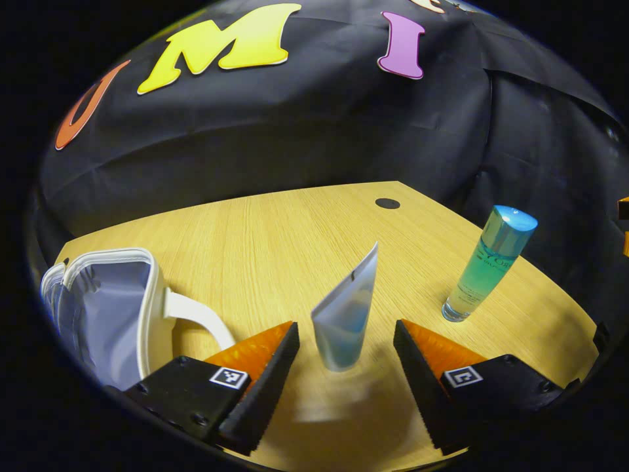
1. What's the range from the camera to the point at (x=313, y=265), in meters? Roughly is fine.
0.24m.
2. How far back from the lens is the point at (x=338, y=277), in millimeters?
225mm.
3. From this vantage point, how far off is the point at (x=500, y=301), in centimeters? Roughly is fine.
17cm.
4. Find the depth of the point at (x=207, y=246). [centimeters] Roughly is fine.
28cm.
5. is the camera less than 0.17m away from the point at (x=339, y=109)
No.
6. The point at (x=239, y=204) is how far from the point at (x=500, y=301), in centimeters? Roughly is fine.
47cm.
